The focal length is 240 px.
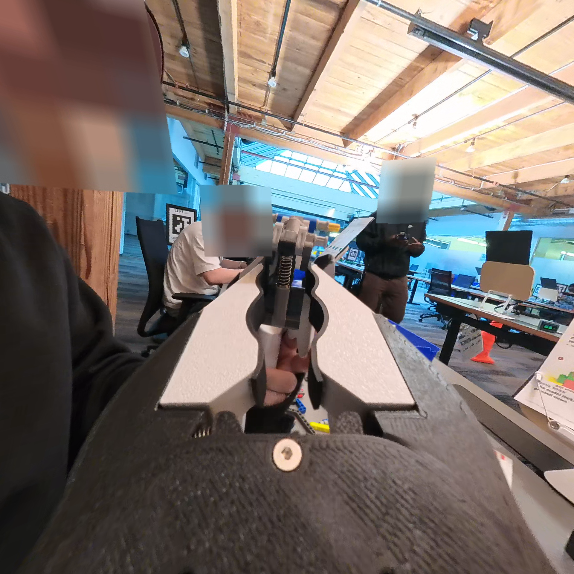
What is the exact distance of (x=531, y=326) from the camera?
4.903 ft

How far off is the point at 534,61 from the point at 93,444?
458.9cm

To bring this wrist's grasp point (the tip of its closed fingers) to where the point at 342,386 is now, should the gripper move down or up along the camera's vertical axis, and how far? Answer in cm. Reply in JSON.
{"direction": "down", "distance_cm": 4.2}

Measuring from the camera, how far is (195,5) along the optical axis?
283.0cm

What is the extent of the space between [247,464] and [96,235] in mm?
816

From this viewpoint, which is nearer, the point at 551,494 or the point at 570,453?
the point at 551,494

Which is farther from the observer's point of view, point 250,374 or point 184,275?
point 184,275

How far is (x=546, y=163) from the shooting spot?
468.7 centimetres

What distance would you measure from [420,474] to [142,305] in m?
3.122

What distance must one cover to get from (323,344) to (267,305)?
6.0 cm

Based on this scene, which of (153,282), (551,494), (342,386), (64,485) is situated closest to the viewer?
(342,386)

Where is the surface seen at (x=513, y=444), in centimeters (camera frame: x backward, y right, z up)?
(-46.3, 43.5, -30.2)

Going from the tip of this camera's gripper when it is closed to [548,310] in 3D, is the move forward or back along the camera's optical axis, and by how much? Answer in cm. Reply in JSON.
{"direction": "forward", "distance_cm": 305.8}

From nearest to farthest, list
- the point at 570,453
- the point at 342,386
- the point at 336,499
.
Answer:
the point at 336,499, the point at 342,386, the point at 570,453

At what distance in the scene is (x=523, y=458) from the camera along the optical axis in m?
0.433

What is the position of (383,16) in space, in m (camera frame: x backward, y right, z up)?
(-2.518, 1.011, 2.824)

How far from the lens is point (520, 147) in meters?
4.141

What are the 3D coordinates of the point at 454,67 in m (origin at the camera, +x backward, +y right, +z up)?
(-2.641, 1.841, 2.412)

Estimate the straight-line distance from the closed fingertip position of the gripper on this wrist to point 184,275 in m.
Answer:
1.277

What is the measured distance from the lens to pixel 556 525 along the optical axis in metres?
0.319

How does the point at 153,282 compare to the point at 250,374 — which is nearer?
the point at 250,374

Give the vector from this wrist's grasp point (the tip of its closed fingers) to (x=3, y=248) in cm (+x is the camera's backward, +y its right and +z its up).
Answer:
(-5.7, -24.6, 1.9)

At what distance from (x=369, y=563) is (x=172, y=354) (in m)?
0.066

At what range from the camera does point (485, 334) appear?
2.810 meters

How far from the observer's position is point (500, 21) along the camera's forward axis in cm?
217.9

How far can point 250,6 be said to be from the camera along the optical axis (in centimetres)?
272.3
